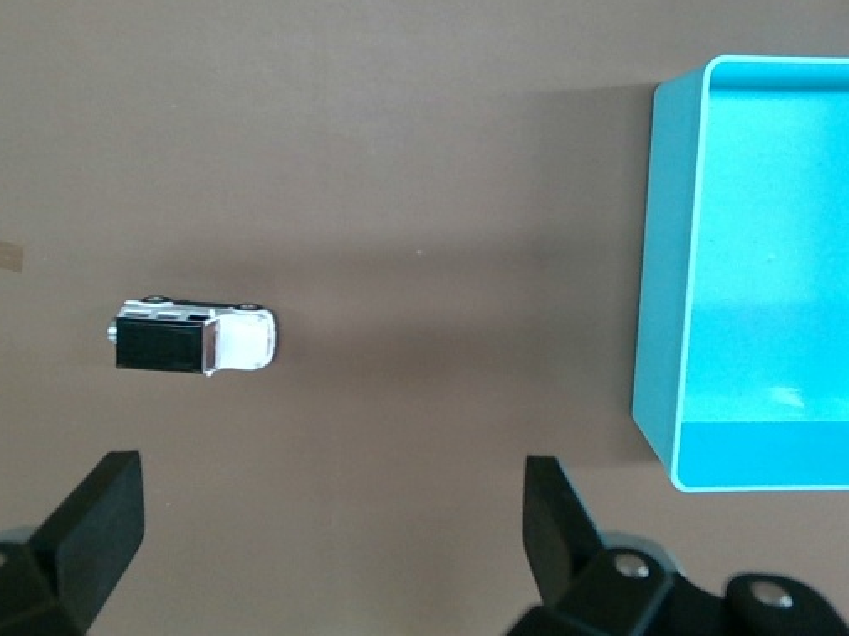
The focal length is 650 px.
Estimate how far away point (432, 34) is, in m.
0.53
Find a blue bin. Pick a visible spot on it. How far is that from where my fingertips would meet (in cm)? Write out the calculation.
Where the fingertips would meet: pixel (340, 472), depth ≈ 16.4 cm
Blue bin: pixel (776, 383), depth ≈ 57.8 cm
Forward = object depth − fingertip depth = 57.8 − 16.4 = 41.4 cm
Right of the fingertips ≈ 36.3 cm
Down from the fingertips ≈ 7.3 cm
Total distance = √(forward² + right² + down²) = √(41.4² + 36.3² + 7.3²) = 55.5 cm
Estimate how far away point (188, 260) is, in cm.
55.4
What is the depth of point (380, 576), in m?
0.60
